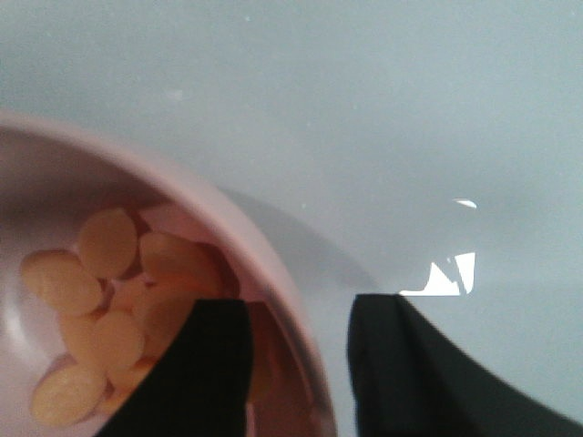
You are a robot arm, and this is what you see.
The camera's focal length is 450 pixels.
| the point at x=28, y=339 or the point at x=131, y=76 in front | The point at x=131, y=76 |
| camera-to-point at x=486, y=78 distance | 13 cm |
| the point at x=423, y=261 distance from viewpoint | 14 cm |
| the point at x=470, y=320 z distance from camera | 15 cm |
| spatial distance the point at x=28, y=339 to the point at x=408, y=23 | 16 cm |
